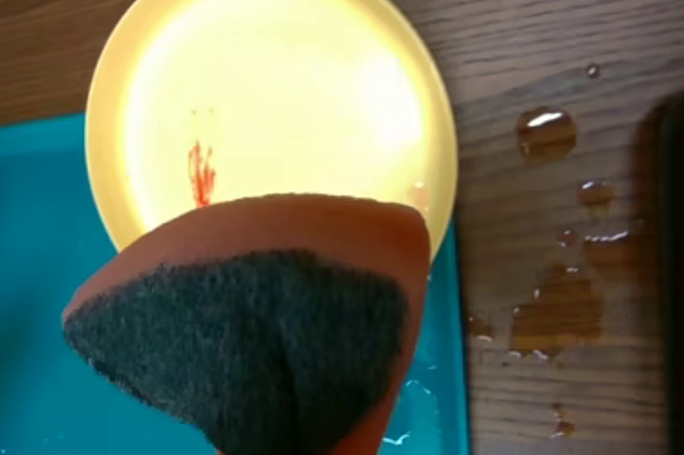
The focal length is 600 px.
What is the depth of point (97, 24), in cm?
33.0
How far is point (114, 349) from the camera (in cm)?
8.8
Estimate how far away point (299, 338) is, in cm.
8.1
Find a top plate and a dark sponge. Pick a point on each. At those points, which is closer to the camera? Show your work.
Top plate: pixel (269, 94), depth: about 28.7 cm
Dark sponge: pixel (249, 340), depth: about 8.2 cm
Comparison: 8.2 < 28.7
Closer: dark sponge
